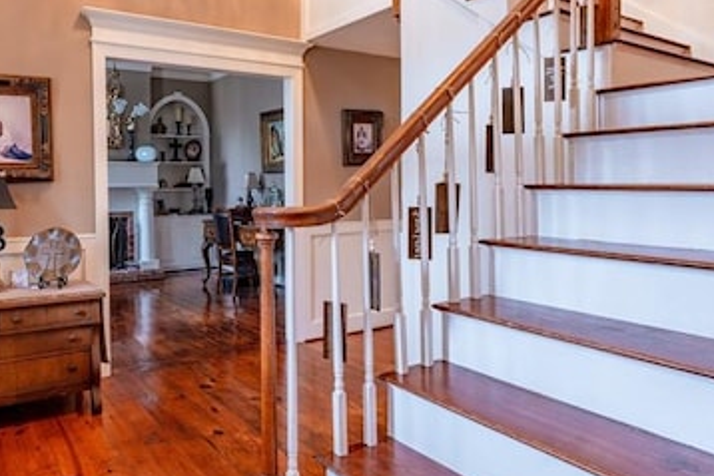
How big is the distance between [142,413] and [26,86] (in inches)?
78.6

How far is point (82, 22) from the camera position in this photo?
3.33 metres

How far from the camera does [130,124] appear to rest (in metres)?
7.86

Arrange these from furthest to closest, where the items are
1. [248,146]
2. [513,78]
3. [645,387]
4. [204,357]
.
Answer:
[248,146] → [204,357] → [513,78] → [645,387]

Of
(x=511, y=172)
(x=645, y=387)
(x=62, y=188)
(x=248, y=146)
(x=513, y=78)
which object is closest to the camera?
(x=645, y=387)

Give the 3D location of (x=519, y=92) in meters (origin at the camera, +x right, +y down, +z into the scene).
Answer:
(0.61, -0.57, 2.31)

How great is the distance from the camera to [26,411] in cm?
308

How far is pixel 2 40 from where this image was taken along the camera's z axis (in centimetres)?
305

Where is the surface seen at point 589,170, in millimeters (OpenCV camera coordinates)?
(921, -286, 2519)

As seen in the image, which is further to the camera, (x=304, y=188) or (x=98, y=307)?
(x=304, y=188)

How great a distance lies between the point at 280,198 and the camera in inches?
298

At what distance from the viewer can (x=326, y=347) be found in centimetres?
179

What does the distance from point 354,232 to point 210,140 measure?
4.85 metres

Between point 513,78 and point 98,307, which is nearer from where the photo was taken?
point 513,78

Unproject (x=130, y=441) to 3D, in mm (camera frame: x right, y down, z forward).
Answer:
(-1114, 989, 2784)

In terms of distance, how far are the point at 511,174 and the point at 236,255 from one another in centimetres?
389

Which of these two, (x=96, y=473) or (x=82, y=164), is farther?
(x=82, y=164)

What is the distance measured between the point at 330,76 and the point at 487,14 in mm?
1933

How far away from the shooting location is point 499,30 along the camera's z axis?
218cm

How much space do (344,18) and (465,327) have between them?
268 cm

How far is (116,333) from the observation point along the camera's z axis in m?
4.69

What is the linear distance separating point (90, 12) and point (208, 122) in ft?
18.5

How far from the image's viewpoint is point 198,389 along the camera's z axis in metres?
3.50
